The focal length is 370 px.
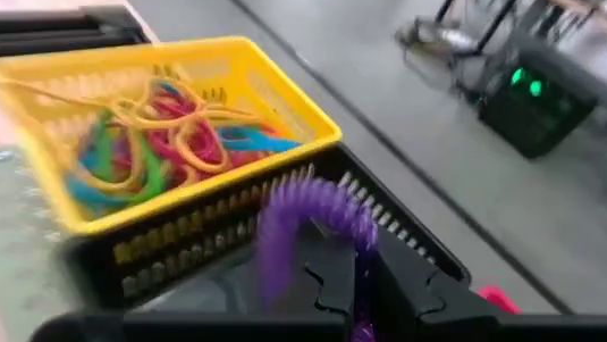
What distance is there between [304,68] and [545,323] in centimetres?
243.5

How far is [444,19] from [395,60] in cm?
101.9

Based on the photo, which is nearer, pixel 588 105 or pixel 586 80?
pixel 588 105

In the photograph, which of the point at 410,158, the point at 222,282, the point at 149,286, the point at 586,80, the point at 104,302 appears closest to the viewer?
the point at 104,302

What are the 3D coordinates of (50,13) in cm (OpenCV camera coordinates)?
(-34.8, -21.8, 52.7)

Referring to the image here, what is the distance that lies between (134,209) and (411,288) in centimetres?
12.7

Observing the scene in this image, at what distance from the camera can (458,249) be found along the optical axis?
5.426 feet

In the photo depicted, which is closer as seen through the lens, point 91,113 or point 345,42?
point 91,113

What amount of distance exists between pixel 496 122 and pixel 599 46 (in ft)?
4.173

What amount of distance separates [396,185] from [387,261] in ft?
5.984

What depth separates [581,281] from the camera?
171.9cm

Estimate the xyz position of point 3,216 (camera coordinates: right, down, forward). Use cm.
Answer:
(-15.5, 2.4, 19.9)

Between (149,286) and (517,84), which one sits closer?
(149,286)

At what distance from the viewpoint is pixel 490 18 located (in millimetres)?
3673

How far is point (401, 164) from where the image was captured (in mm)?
1969

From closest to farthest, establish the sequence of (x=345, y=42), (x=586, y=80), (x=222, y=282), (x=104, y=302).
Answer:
(x=104, y=302) < (x=222, y=282) < (x=586, y=80) < (x=345, y=42)

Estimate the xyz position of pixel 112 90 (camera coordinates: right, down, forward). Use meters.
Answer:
(-0.113, -0.048, 0.226)

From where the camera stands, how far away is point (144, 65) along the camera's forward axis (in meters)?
0.233

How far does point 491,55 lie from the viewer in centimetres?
311.5

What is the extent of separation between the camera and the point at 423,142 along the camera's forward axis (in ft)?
7.107

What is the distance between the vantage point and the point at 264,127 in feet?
0.807

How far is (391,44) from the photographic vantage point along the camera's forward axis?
118.98 inches

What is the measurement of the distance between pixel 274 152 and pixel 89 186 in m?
0.091
